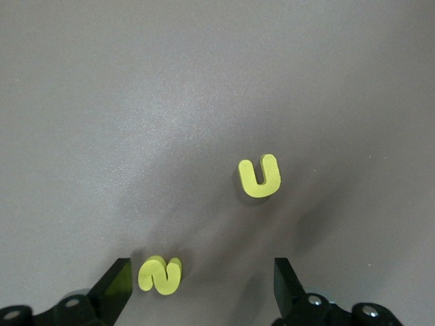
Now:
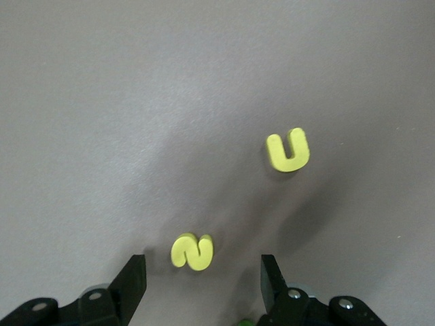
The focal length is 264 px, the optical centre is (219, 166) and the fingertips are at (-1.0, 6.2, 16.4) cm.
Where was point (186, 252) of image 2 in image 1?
[153, 276]
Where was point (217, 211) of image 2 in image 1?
[187, 234]
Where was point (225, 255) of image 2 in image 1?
[196, 278]
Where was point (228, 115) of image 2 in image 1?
[202, 138]
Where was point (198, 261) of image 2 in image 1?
[165, 285]
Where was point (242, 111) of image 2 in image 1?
[216, 134]
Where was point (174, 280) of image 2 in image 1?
[141, 303]
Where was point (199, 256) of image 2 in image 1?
[166, 280]
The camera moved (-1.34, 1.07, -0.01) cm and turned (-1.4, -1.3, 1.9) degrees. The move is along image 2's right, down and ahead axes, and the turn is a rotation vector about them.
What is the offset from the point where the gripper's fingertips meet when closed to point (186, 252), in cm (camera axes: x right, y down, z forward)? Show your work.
In image 1: (153, 276)
Lens distortion: small
Without the rotation = (153, 276) rotated by (1.4, 1.3, -1.9) degrees = (163, 270)
Parallax in x = 163 - 186 = -23 px
Pixels from centre = 163 - 219 = -56 px
Depth = (focal length * move right - pixels from centre * move ahead) / parallax = (264 * (-1.34) - (-56) * (-0.01)) / (-23) = (-353.76 - 0.56) / (-23) = -354.32 / (-23) = 15.4 cm
Right of the camera = (x - centre x) * depth / focal length = (186 - 219) * 15.4 / 264 = -1.9 cm
Down from the camera = (y - centre y) * depth / focal length = (252 - 166) * 15.4 / 264 = 5.0 cm
Offset = (right, down, depth) - fingertips = (-1.9, 5.0, 15.4) - (-1.0, 6.2, 16.4) = (-0.9, -1.2, -1.0) cm
Between the fingers? maybe
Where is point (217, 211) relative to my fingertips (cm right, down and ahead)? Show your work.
In image 1: (187, 234)
Lens distortion: small
Without the rotation = (187, 234) rotated by (1.4, 1.3, -1.9) degrees = (195, 228)
Parallax in x = 195 - 217 = -22 px
Pixels from centre = 195 - 219 = -24 px
Depth = (focal length * move right - pixels from centre * move ahead) / parallax = (264 * (-1.34) - (-24) * (-0.01)) / (-22) = (-353.76 - 0.24) / (-22) = -354 / (-22) = 16.1 cm
Right of the camera = (x - centre x) * depth / focal length = (217 - 219) * 16.1 / 264 = -0.1 cm
Down from the camera = (y - centre y) * depth / focal length = (211 - 166) * 16.1 / 264 = 2.7 cm
Offset = (right, down, depth) - fingertips = (-0.1, 2.7, 16.1) - (-1.0, 6.2, 16.4) = (0.9, -3.5, -0.3) cm
Between the fingers? no
